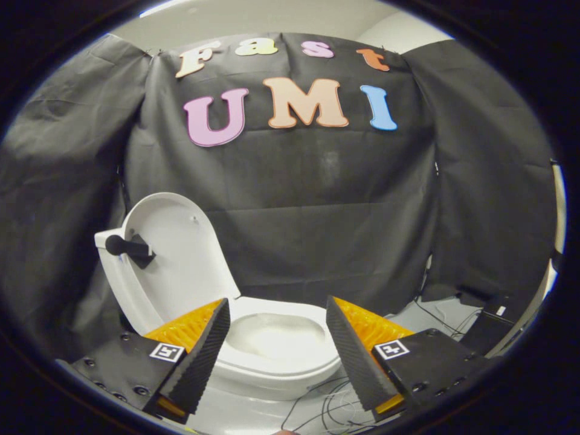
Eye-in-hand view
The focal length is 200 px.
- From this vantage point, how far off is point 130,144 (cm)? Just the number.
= 65.3
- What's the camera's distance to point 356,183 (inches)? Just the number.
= 31.4
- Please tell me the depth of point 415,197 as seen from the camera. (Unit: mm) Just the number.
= 829
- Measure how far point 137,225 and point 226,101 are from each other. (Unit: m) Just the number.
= 0.686
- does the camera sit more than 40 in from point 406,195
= No
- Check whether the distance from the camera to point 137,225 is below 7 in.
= No
